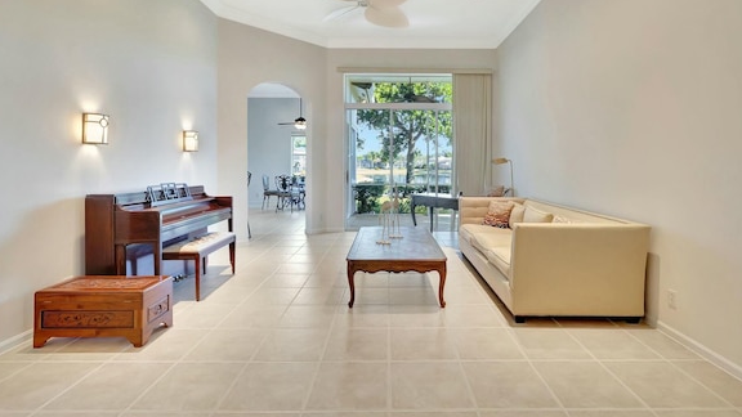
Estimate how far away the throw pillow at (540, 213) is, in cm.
394.5
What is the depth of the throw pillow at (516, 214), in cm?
458.8
